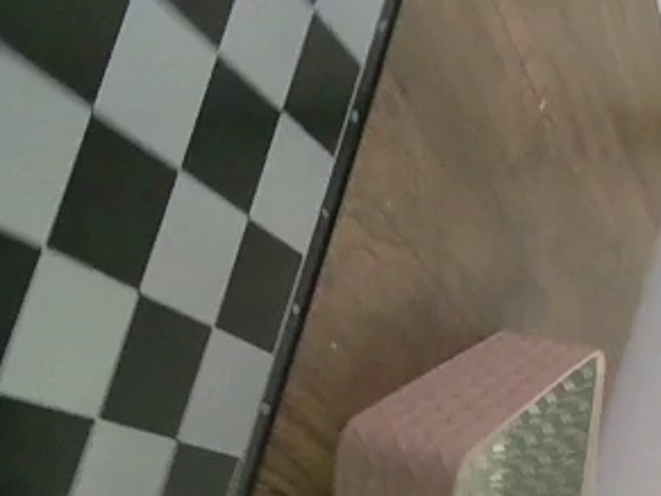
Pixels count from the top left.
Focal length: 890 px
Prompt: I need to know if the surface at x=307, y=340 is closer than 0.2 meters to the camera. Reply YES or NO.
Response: NO

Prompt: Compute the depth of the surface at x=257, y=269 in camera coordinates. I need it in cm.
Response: 25.2 centimeters

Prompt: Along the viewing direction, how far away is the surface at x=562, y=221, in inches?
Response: 20.7 inches

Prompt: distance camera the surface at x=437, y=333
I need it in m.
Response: 0.402 meters

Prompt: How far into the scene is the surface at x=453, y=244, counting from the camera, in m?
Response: 0.403 meters

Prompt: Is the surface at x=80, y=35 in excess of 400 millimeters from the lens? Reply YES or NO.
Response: NO

